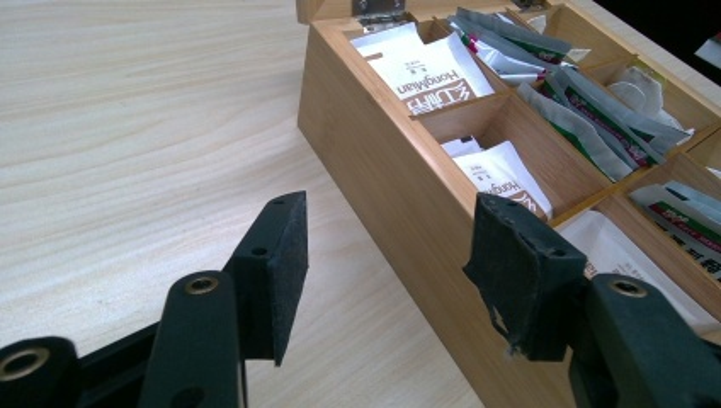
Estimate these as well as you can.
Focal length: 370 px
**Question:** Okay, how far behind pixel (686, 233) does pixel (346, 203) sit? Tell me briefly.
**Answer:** 62 millimetres more distance.

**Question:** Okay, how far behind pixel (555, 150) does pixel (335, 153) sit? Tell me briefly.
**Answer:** 30 millimetres more distance.

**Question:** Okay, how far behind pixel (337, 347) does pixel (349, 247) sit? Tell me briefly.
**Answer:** 32 millimetres more distance.

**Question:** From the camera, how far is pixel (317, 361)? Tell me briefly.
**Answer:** I'd say 167 millimetres.

